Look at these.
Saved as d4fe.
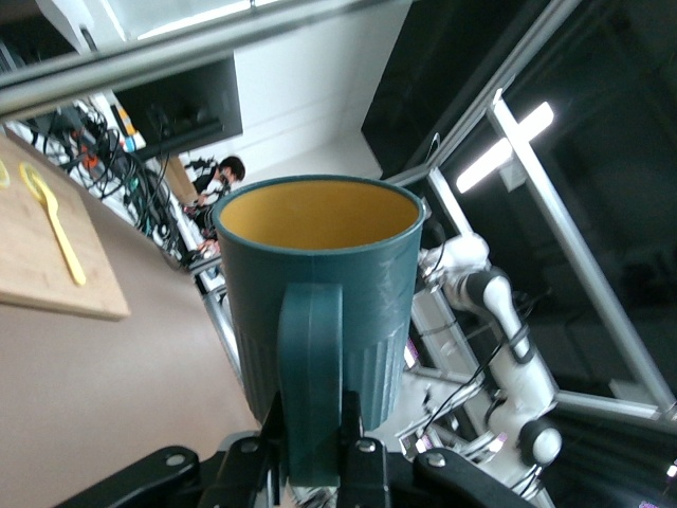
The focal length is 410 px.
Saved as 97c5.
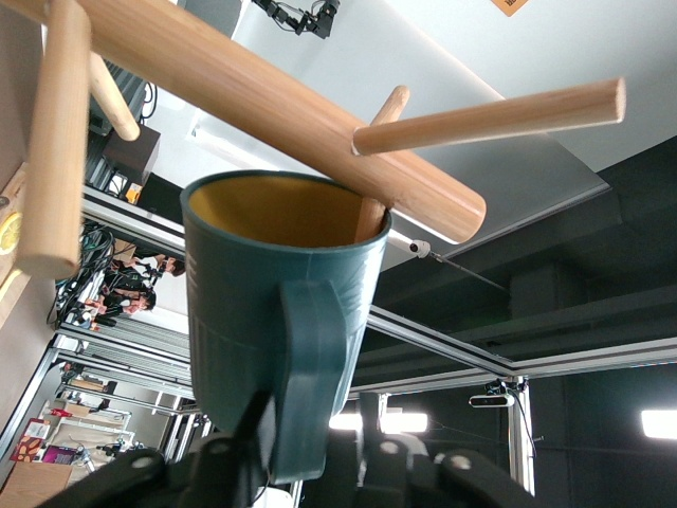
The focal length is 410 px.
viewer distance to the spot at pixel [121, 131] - 18.8 cm.
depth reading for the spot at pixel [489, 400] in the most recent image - 110.4 cm.
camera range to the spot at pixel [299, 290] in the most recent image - 11.9 cm.
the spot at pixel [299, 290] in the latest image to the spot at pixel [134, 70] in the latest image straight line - 8.7 cm.
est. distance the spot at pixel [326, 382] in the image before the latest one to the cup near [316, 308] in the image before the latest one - 2.1 cm.
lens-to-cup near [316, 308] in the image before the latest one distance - 12.1 cm.
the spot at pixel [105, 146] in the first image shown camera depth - 94.2 cm.
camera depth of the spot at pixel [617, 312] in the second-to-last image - 130.3 cm.
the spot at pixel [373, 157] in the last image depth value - 14.8 cm.
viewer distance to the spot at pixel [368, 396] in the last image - 15.2 cm.
